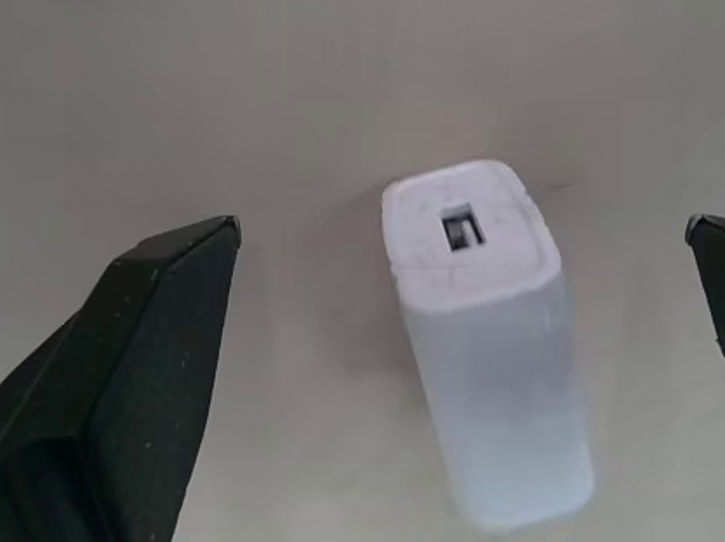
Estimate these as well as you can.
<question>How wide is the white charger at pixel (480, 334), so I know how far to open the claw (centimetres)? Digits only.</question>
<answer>2.0</answer>
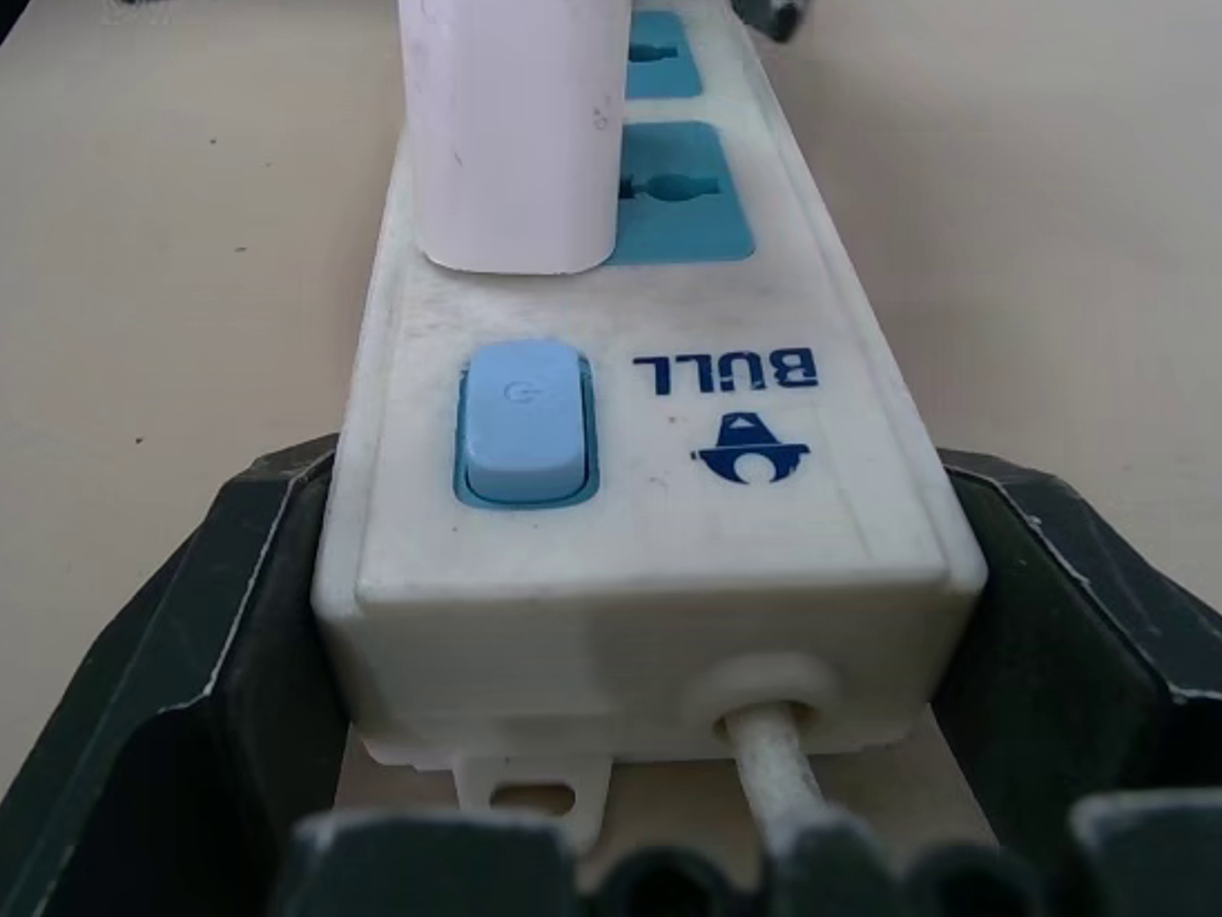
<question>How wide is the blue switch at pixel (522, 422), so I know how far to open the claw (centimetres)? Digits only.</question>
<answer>1.2</answer>
